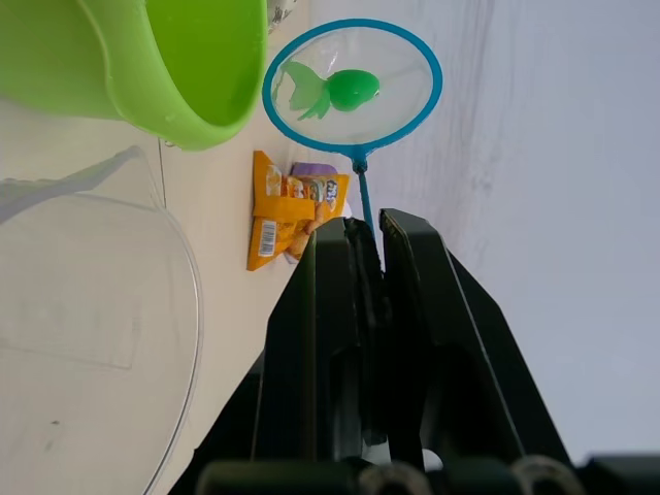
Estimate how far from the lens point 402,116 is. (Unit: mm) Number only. 172
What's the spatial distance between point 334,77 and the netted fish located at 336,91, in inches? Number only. 0.3
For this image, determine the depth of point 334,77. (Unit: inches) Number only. 6.9
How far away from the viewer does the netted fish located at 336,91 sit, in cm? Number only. 17.3
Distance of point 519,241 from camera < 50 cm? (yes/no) no
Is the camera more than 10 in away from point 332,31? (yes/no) no
